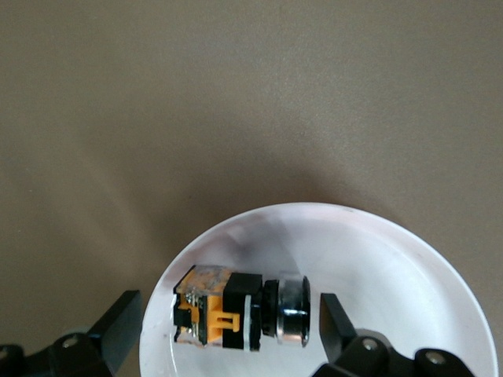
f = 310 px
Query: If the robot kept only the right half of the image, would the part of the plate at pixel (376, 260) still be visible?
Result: yes
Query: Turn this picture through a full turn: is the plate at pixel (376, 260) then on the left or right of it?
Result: right
